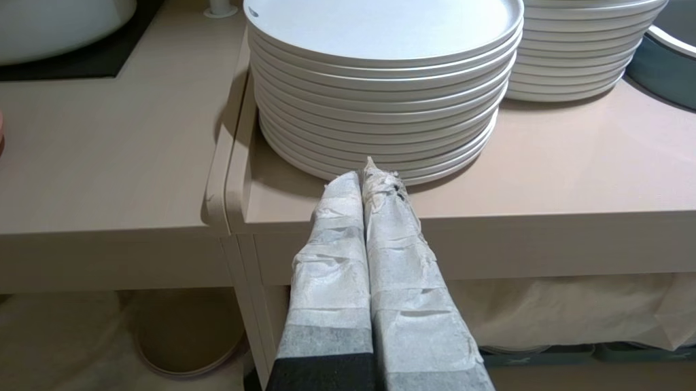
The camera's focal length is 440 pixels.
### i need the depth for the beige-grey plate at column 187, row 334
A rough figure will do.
Roughly 72 cm.

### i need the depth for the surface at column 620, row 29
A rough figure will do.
Roughly 44 cm.

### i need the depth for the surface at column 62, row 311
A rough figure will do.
Roughly 77 cm.

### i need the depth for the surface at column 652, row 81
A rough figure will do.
Roughly 51 cm.

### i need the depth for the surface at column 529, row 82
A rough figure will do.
Roughly 47 cm.

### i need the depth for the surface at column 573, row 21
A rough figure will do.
Roughly 43 cm.

